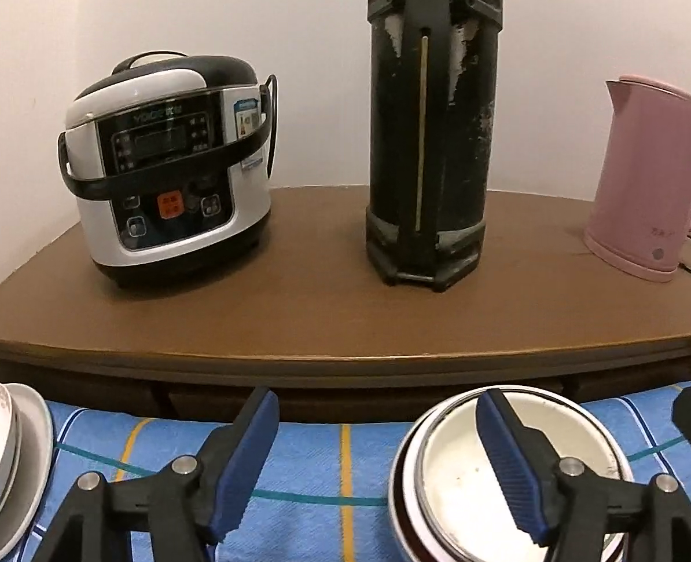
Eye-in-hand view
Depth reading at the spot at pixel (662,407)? 20.4 cm
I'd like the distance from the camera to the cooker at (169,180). 25.1 cm
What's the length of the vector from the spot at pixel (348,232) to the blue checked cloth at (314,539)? 31.6 cm
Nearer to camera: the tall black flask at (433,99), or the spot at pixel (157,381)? The tall black flask at (433,99)
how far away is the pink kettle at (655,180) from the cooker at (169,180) 47.6 cm
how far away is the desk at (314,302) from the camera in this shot 28.5 cm
